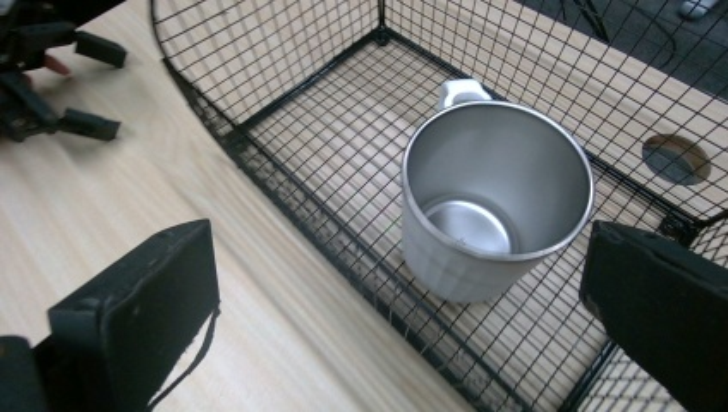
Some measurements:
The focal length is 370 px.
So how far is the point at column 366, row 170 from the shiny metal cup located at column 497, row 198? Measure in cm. 10.7
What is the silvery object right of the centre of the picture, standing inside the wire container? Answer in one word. Mug
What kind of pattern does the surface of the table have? It has a pale, streaky wood-grain pattern.
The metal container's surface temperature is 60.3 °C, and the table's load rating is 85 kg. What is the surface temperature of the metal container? 60.3 °C
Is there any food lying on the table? No, there isn't.
